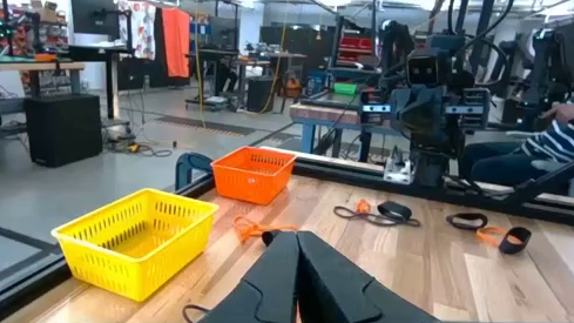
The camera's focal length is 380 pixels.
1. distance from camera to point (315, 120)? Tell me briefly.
Roughly 1.88 m from the viewpoint.
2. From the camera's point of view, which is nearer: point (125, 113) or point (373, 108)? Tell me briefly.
point (373, 108)
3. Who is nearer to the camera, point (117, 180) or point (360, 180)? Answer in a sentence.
Point (360, 180) sits closer.
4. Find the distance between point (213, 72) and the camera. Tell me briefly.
Looks like 5.48 m.
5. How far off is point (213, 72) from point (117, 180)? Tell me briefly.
About 2.86 m, straight-line.
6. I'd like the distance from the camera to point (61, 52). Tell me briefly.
Around 3.59 m.
